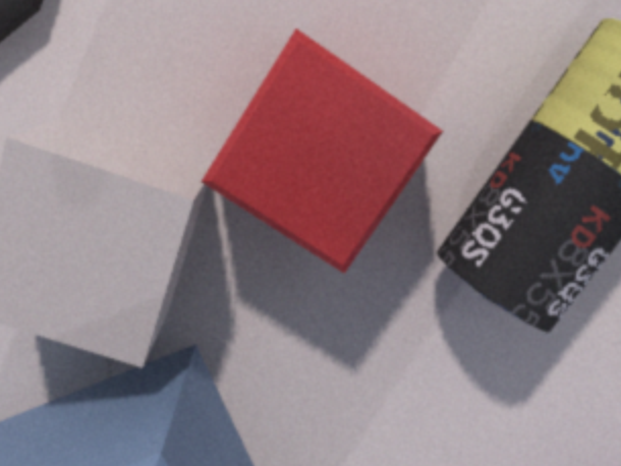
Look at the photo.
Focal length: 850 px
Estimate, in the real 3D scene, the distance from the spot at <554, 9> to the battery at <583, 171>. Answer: 4 cm
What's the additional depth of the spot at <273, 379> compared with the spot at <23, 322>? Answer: 4 cm
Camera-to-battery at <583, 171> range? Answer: 14 cm
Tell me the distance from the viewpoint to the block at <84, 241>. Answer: 14 cm
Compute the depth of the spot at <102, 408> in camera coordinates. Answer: 16 cm
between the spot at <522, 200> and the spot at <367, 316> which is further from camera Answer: The spot at <367, 316>
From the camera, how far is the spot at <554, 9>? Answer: 16 cm
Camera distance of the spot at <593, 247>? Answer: 15 cm
